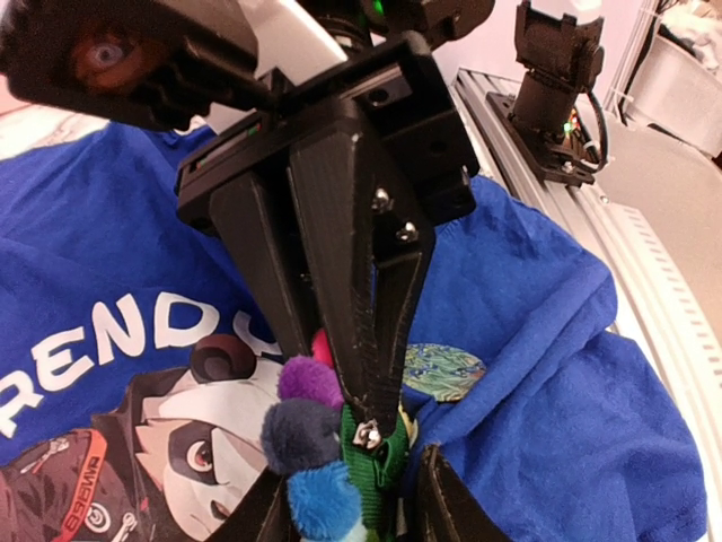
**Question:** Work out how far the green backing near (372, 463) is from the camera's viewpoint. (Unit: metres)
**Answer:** 0.084 m

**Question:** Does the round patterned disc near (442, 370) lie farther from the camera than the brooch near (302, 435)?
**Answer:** yes

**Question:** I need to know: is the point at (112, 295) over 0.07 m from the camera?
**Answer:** yes

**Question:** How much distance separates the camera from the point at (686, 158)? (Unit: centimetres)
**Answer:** 48.7 cm

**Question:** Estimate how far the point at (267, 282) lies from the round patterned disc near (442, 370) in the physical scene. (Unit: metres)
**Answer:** 0.083 m

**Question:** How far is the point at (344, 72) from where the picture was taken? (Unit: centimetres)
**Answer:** 10.3 cm

